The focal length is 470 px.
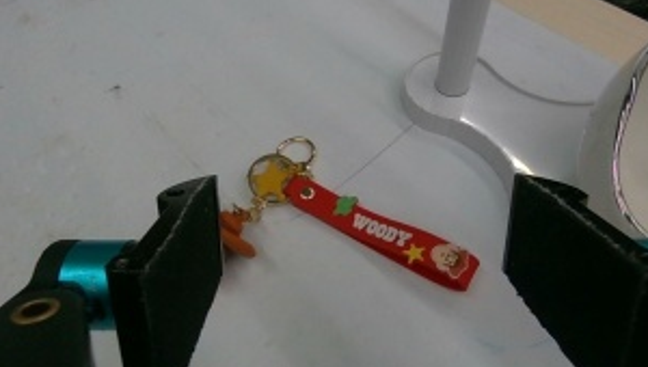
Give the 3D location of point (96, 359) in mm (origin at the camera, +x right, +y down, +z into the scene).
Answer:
(-107, 82, 215)

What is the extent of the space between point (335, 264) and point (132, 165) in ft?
0.45

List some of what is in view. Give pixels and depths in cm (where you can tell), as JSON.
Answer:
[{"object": "red strap", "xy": [381, 234], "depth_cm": 23.7}, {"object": "gold ring", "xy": [273, 173]}]

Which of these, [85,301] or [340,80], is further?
[340,80]

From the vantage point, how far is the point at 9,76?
0.33 metres

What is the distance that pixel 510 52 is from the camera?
1.017ft

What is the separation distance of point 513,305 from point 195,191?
18.3 cm

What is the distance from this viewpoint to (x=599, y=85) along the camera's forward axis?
11.47 inches

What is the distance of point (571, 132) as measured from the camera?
26.2 cm

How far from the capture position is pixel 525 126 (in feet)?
0.87

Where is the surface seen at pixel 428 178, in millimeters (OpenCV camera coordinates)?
(58, -3, 264)

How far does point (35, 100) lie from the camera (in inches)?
12.44

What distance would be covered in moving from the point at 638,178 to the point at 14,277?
31.2 cm

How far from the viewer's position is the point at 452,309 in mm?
221

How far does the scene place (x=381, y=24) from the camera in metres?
0.33

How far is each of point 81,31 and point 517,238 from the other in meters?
0.36

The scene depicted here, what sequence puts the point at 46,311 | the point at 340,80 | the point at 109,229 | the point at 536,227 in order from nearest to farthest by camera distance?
the point at 46,311
the point at 536,227
the point at 109,229
the point at 340,80
